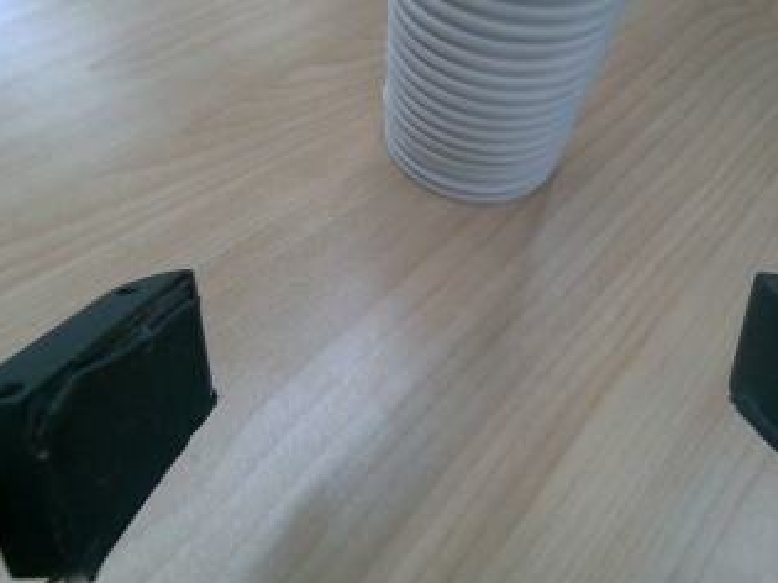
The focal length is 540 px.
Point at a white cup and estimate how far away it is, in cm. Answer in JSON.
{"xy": [492, 62], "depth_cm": 15.1}
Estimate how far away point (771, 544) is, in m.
0.150
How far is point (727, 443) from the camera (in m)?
0.164
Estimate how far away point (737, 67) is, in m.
0.268
